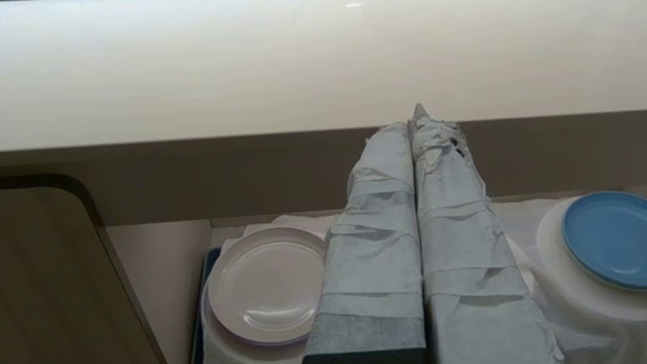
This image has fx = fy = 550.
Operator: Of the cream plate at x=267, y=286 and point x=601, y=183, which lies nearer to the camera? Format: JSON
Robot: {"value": "point x=601, y=183"}
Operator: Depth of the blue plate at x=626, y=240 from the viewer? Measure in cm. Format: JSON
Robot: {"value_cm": 83}
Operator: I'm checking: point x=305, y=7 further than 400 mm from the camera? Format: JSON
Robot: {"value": true}
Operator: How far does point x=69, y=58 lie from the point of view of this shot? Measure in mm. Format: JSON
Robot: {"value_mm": 523}
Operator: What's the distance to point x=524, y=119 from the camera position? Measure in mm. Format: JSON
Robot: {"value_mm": 430}
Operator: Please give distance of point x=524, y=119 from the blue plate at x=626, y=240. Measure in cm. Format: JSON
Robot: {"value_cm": 53}
